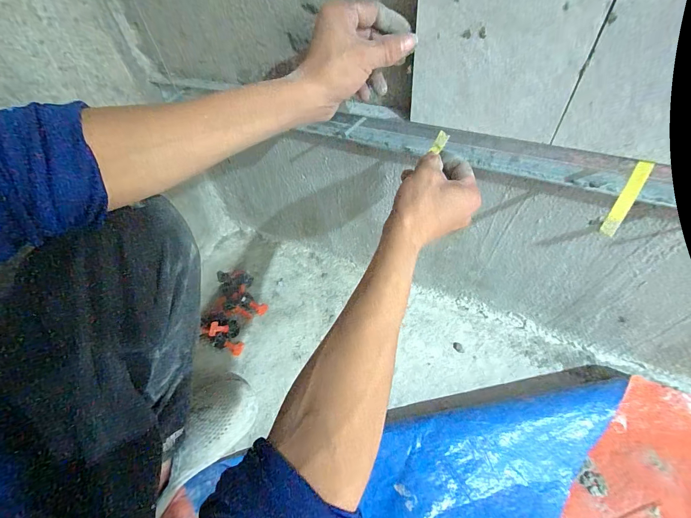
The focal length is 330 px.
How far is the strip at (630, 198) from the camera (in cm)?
30.9
